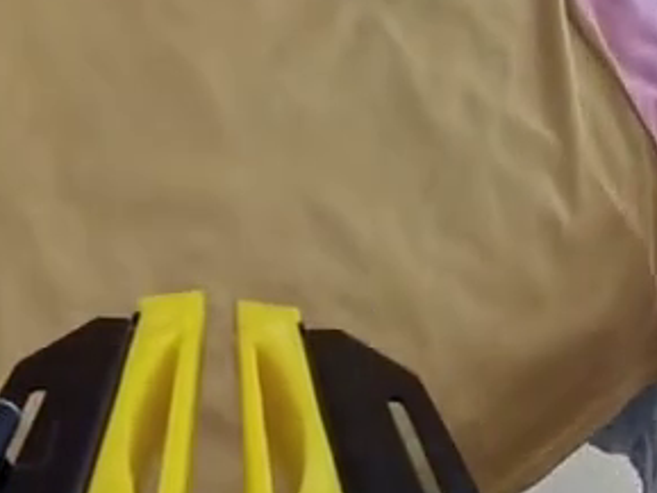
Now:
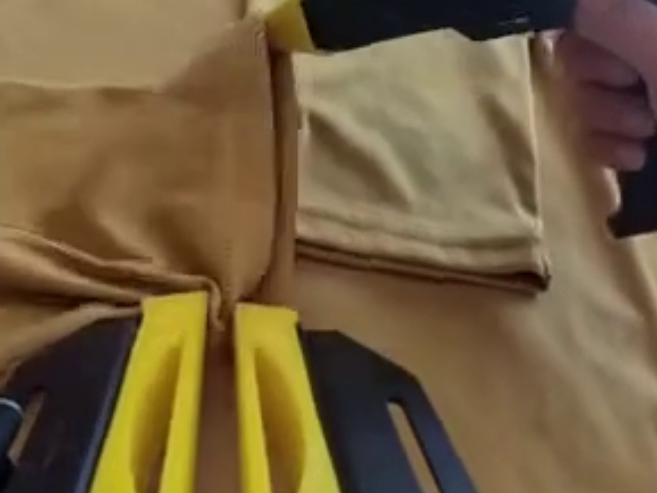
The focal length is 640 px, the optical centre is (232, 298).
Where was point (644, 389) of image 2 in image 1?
[542, 199]
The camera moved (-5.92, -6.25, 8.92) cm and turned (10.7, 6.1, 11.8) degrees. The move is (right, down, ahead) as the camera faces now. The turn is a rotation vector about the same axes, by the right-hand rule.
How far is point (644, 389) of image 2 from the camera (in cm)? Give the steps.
Same point in image 1: (542, 199)
Lens distortion: too large to triangulate
Depth ≈ 24.7 cm
